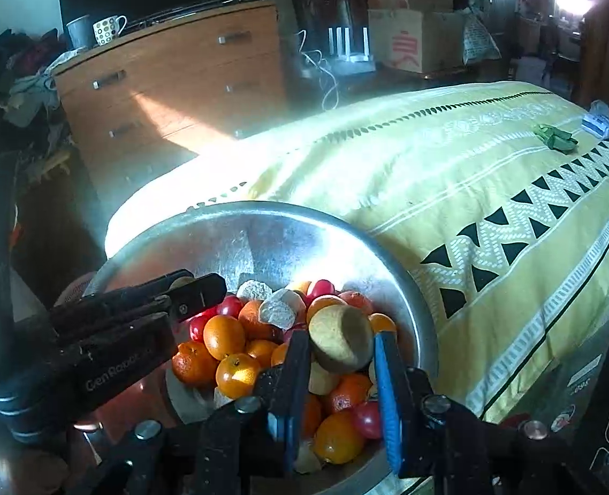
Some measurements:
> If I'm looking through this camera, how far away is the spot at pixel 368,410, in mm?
181 mm
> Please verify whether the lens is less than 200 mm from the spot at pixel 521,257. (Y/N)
N
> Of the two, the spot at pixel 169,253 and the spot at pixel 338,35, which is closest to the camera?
the spot at pixel 169,253
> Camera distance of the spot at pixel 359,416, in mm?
183 mm
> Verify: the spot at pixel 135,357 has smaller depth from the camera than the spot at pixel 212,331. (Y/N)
Y
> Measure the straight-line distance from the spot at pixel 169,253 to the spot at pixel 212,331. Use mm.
96 mm
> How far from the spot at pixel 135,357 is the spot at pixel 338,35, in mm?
1597 mm
